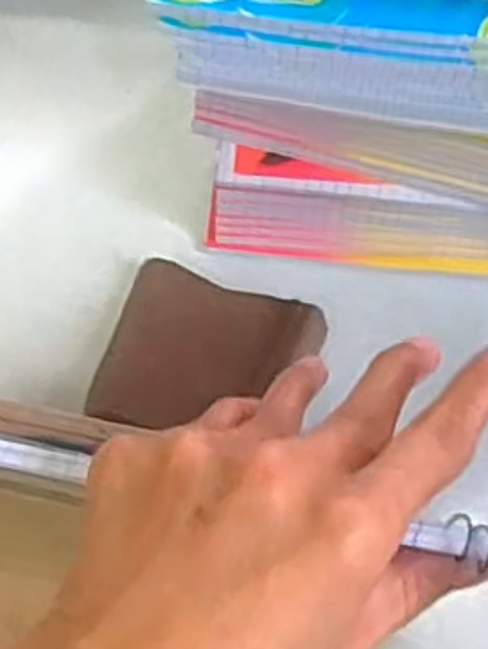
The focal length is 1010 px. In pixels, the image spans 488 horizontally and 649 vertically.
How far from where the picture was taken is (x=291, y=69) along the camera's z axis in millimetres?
371

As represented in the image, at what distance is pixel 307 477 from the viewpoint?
23.8 cm

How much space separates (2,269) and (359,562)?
0.978 feet

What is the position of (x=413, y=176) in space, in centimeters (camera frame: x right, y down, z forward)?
(7.3, -6.5, 43.8)

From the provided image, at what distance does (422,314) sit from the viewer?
479 mm

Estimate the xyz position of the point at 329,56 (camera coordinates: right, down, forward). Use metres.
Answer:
(0.031, -0.098, 0.362)

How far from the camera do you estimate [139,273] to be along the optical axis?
468 millimetres

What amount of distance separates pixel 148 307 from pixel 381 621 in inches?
8.61

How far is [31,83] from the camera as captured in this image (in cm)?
53.6

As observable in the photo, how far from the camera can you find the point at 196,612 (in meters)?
0.231

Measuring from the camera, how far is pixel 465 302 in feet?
1.589

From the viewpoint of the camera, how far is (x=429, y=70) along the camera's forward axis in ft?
1.180

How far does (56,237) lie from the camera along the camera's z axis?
0.490 metres

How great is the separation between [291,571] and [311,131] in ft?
0.813

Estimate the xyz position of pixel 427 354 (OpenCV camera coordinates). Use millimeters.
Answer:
(55, 8, 307)

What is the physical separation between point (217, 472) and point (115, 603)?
0.125 ft
